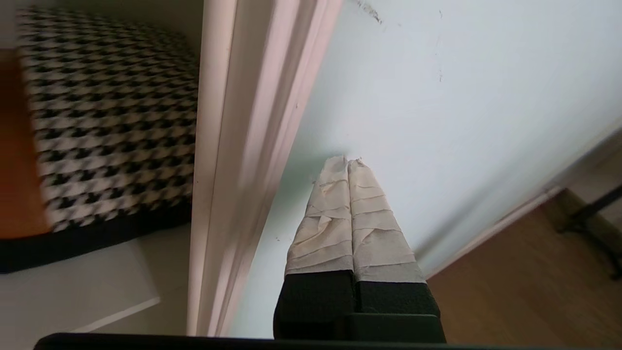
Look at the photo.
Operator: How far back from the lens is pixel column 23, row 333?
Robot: 0.299 m
